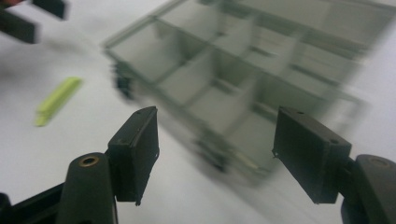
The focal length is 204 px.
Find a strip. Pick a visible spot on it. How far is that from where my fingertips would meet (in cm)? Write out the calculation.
Where the fingertips would meet: at (213, 123), depth ≈ 11.2 cm
Strip: at (58, 99), depth ≈ 22.0 cm
Forward = object depth - fingertip depth = 22.0 - 11.2 = 10.8 cm
Right of the fingertips ≈ -16.1 cm
Down from the fingertips ≈ -2.0 cm
Straight-line distance = √(forward² + right² + down²) = √(10.8² + (-16.1)² + (-2.0)²) = 19.5 cm
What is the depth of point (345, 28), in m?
0.224
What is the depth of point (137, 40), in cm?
22.9
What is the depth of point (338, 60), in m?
0.177
